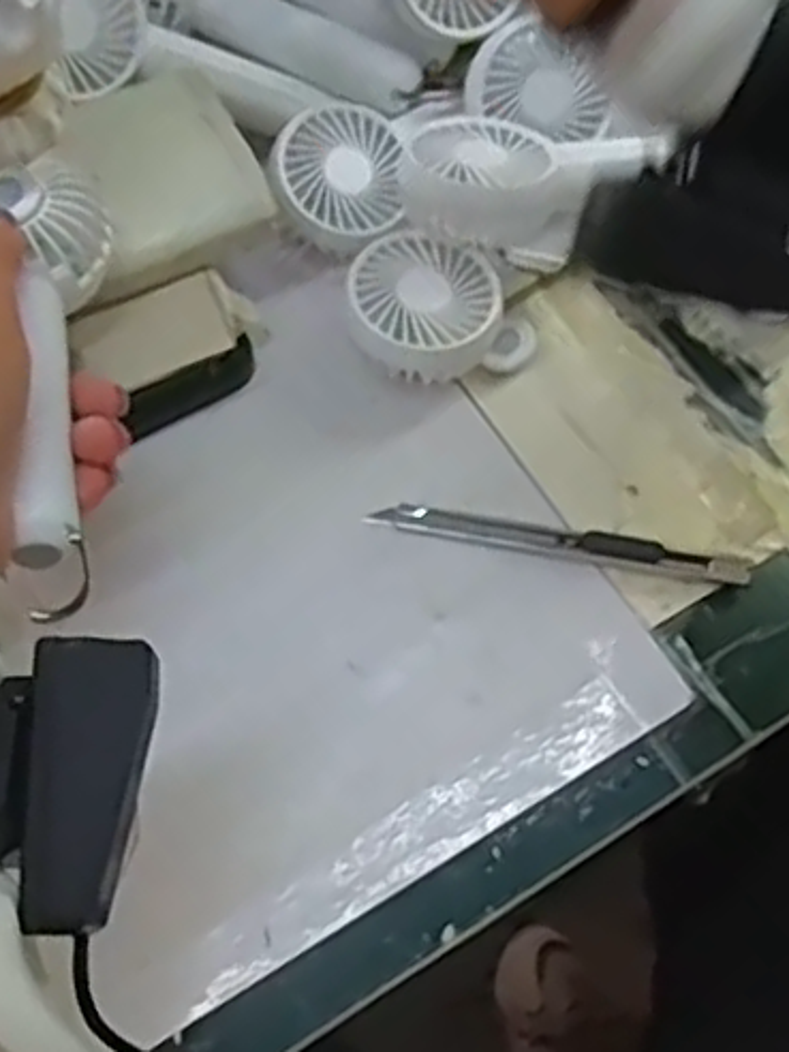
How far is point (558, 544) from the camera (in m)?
0.43
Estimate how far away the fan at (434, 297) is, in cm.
45.1
